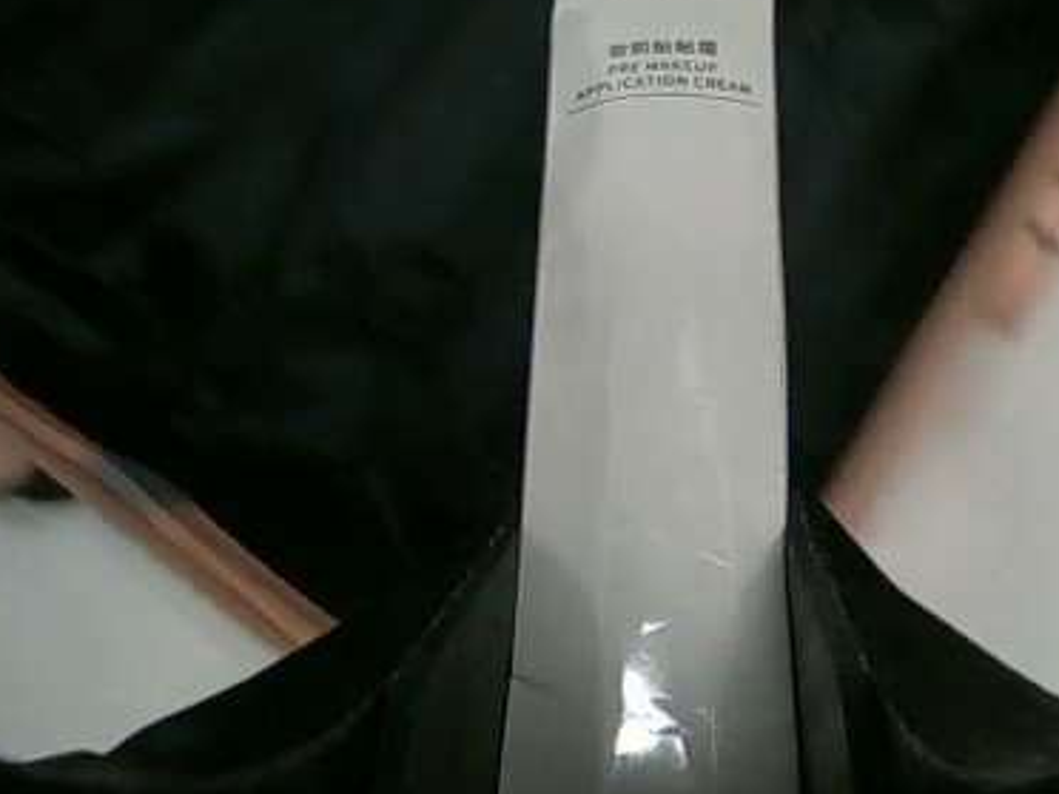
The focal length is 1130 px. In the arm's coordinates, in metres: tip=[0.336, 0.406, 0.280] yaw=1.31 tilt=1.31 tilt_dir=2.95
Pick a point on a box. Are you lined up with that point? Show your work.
Box: at (647, 337)
Going straight down, the gripper lands at: (660, 517)
Gap right in the image ~ 0.003 m
Gap up in the image ~ 0.019 m
Image right, in the arm's axes = (cos(yaw), sin(yaw)) = (cos(1.31), sin(1.31)) = (0.258, 0.966)
Image up, in the arm's axes = (-sin(yaw), cos(yaw)) = (-0.966, 0.258)
Move = gap right * image right + gap up * image up = 0.003 * (0.258, 0.966) + 0.019 * (-0.966, 0.258) = (-0.018, 0.008) m
New position = tip + move = (0.336, 0.406) + (-0.018, 0.008) = (0.318, 0.414) m
Length of the move = sqrt((-0.018)**2 + 0.008**2) = 0.01970 m
Lined up (within 0.02 m)? 0.01970 < 0.02, so yes
